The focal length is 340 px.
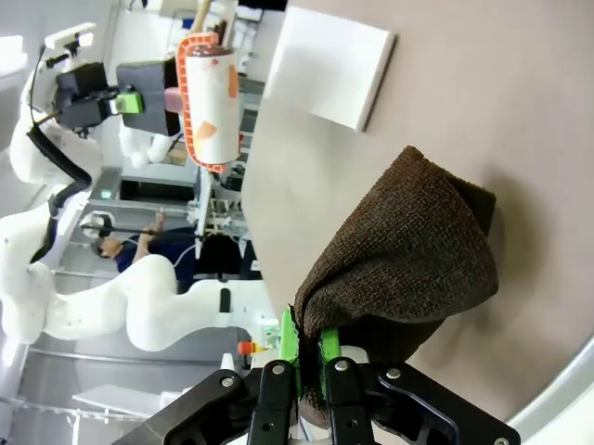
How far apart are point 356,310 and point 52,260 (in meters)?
4.004

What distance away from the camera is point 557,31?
13.0 cm

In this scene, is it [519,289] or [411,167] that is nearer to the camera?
[411,167]

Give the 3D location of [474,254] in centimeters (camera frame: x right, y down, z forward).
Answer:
(7.6, 1.1, 13.2)

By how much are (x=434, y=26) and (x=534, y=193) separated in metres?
0.168

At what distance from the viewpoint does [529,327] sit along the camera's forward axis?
150 mm

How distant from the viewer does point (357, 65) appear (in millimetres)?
301

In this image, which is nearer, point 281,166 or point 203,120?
point 203,120

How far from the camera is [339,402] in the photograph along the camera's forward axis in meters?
0.087

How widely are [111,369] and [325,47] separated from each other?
3.338m

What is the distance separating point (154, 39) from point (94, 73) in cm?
518.0

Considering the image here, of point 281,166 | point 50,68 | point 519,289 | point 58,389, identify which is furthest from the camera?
point 58,389

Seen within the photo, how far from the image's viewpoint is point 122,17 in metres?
3.981

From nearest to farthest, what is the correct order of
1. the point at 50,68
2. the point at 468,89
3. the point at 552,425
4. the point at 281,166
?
the point at 552,425, the point at 468,89, the point at 50,68, the point at 281,166

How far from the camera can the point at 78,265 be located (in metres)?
3.295

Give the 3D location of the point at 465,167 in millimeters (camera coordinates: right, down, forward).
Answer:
(113, -41, 207)

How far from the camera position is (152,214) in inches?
184.39

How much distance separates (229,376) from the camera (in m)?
0.103

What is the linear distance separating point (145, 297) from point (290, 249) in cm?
33.9

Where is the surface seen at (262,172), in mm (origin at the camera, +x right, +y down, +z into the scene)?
(-70, -112, 677)

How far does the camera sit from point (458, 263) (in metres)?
0.132

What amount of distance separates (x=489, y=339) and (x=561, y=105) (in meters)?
0.143

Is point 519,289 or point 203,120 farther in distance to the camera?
point 203,120
